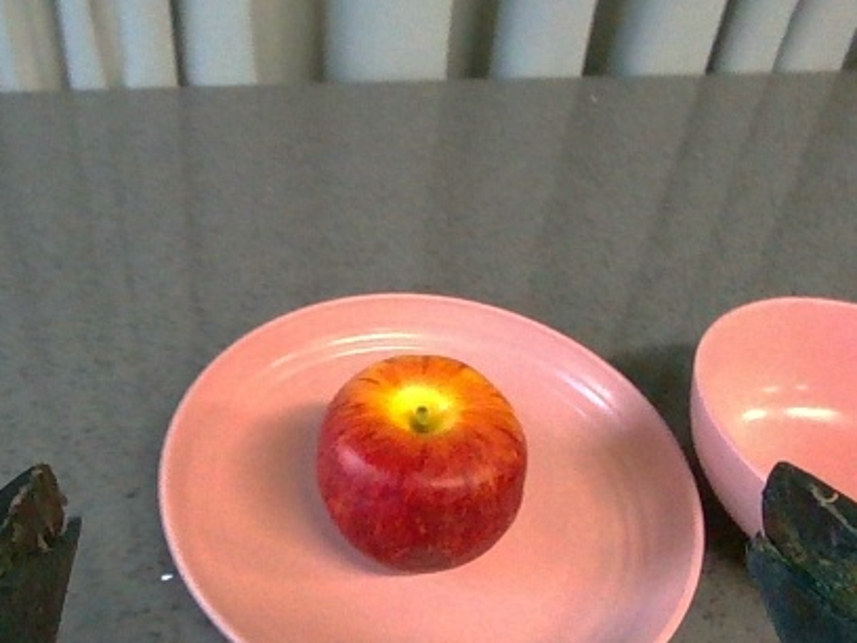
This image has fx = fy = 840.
the apple aperture needed:
6.7 cm
sensor-to-bowl distance:
35.6 cm
distance between the bowl @ [849, 415] and the plate @ [259, 562]:
25.9 cm
